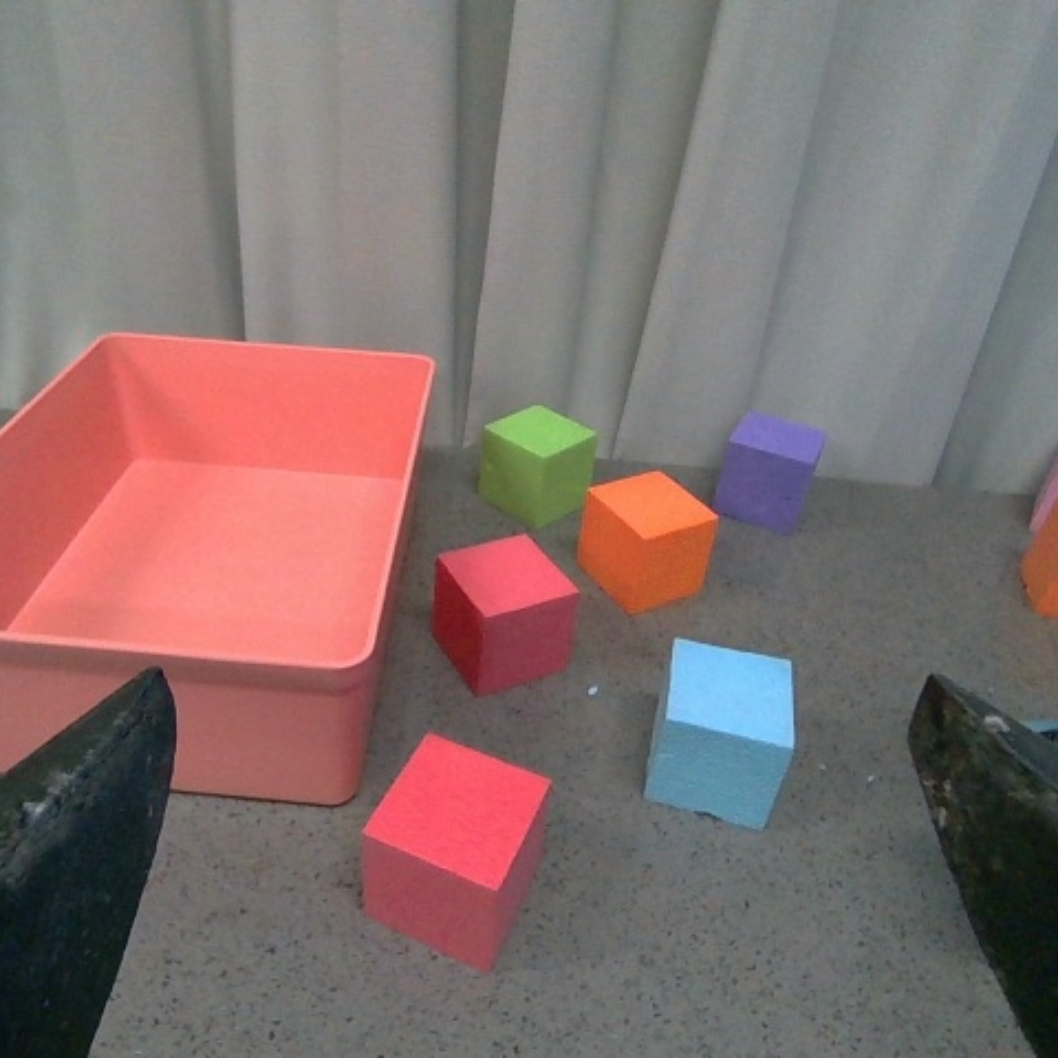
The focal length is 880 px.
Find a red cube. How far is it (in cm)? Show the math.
Location: (452, 838)
Endpoints: (411, 936), (492, 760)
Size in the image = sqrt((492 - 411)^2 + (936 - 760)^2) = 194 px
True size ≈ 7.9 cm
Distance from the camera = focal length * true size / size in the image = 880 * 7.9 / 194 = 35.8 cm
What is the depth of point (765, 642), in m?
0.546
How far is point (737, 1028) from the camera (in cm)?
34.5
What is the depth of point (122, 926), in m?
0.088
